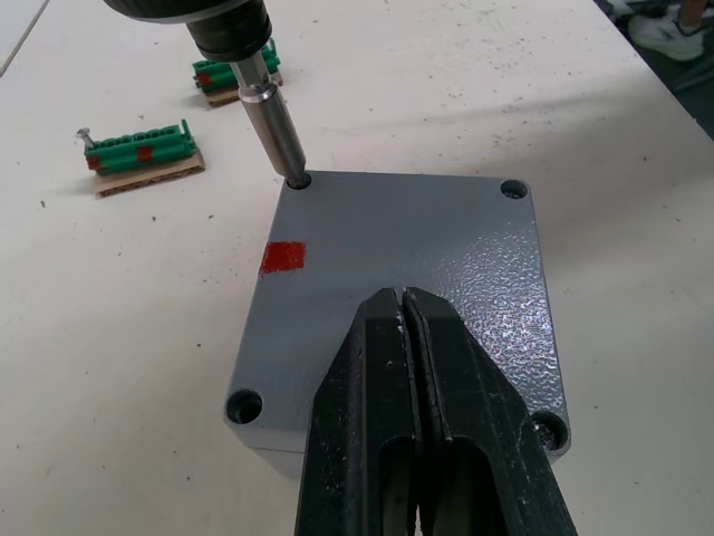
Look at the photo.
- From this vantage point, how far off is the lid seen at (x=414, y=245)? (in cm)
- around 11 cm
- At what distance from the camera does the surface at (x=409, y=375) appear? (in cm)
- around 7 cm
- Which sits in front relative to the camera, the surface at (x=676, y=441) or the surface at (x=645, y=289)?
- the surface at (x=676, y=441)
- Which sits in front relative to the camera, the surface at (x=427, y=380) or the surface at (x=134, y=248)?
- the surface at (x=427, y=380)
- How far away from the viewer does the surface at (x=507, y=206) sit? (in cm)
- around 12 cm
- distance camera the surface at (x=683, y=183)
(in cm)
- around 20 cm
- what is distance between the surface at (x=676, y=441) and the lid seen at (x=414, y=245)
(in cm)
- around 11 cm
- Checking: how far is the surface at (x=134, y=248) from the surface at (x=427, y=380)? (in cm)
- around 16 cm
